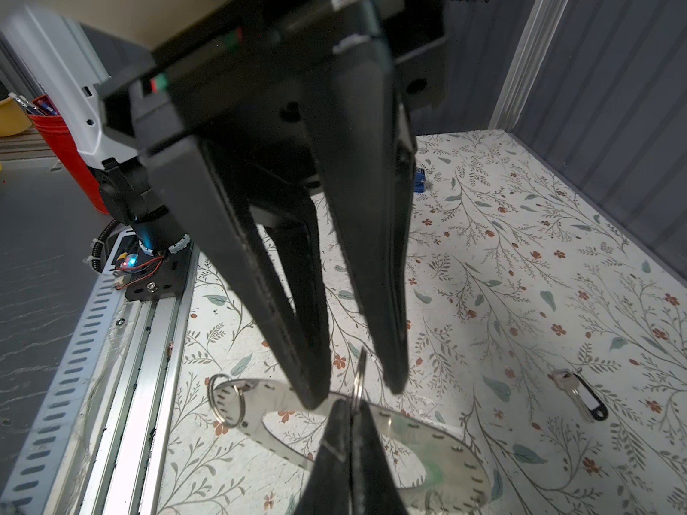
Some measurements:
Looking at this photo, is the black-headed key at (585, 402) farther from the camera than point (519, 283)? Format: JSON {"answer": false}
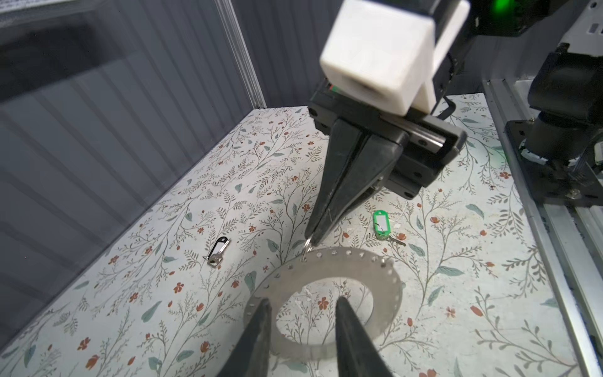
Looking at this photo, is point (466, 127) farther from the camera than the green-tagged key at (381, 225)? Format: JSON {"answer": true}
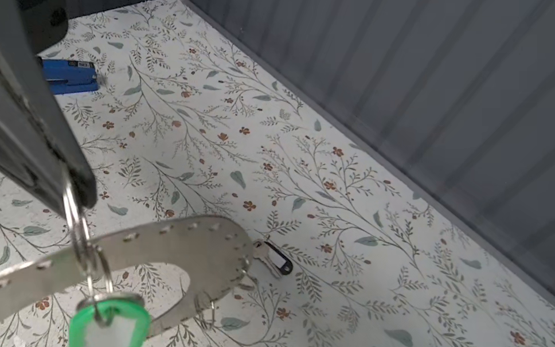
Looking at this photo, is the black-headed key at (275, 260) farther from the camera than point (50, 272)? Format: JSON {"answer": true}
